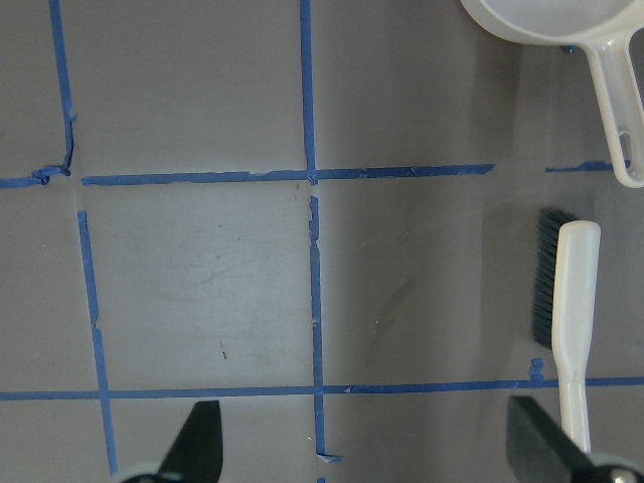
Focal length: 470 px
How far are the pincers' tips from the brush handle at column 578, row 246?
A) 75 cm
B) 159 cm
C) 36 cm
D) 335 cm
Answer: C
